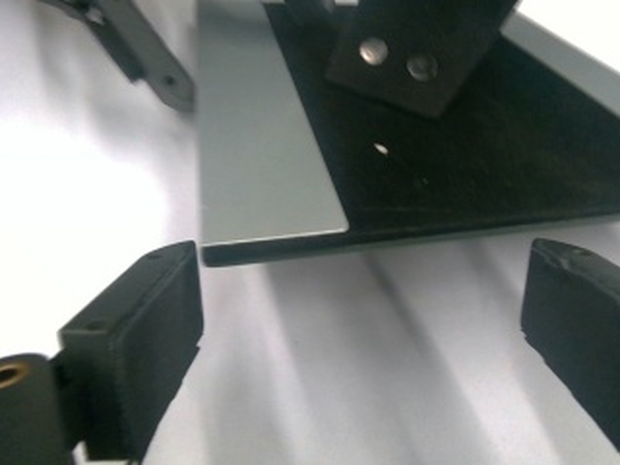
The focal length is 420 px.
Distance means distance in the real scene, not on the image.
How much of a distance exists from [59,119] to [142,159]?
0.037 m

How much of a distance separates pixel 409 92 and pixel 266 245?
6.6cm

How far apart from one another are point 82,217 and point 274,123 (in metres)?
0.074

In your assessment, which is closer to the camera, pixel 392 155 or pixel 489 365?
pixel 392 155

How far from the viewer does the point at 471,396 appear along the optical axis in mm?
116

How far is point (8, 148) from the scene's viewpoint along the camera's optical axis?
14.8cm

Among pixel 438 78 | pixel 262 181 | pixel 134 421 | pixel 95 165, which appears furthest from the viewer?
pixel 95 165

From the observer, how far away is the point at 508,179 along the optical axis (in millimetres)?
95

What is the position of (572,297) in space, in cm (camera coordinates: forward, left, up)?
(7.4, -4.7, -1.2)

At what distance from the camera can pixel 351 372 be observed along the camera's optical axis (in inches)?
4.58

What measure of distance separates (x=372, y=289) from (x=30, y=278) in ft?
0.331

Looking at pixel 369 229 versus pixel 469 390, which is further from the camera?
pixel 469 390

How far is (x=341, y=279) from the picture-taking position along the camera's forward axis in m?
0.131

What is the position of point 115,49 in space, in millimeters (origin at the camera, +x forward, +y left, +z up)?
(132, 60, 57)

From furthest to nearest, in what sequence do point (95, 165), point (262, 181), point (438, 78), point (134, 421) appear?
point (95, 165), point (438, 78), point (262, 181), point (134, 421)

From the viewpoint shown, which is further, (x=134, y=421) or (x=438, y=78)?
(x=438, y=78)

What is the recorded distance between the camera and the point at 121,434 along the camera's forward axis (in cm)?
6.2

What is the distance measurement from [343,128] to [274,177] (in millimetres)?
27

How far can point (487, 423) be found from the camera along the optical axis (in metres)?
0.112

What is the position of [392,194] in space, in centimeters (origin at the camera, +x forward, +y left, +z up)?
(9.0, -1.8, 0.8)

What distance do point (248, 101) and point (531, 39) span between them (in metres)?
0.132

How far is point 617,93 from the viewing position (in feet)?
0.447

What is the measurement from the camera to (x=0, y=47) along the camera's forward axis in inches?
6.83
